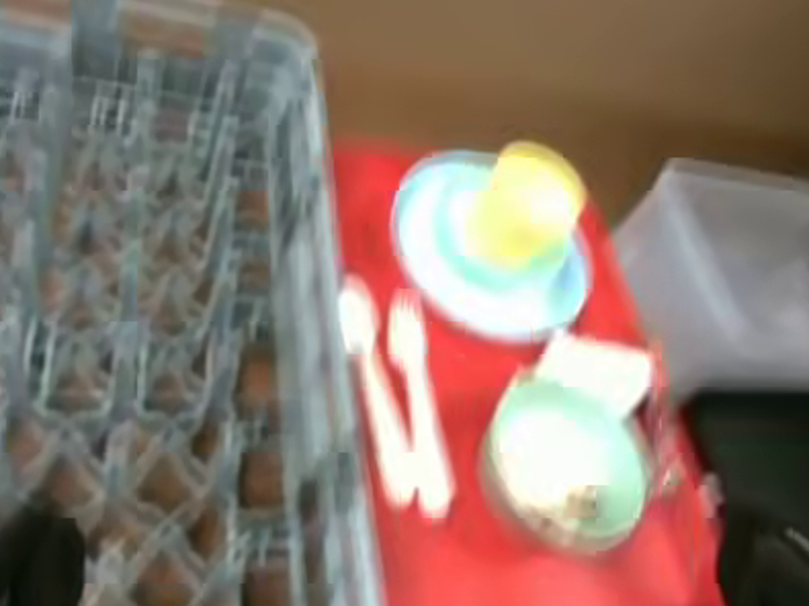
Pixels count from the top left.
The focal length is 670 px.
If the photo were flipped horizontally, which side would the dishwasher rack at pixel (41, 273) be on, left or right? -> right
If the dishwasher rack at pixel (41, 273) swapped spots with whatever lies at the centre of the frame, would the dishwasher rack at pixel (41, 273) head right or left? -> right
If the yellow cup at pixel (529, 205) were slid sideways to the nearer side edge of the photo, which edge would it reach, right or left? -> right
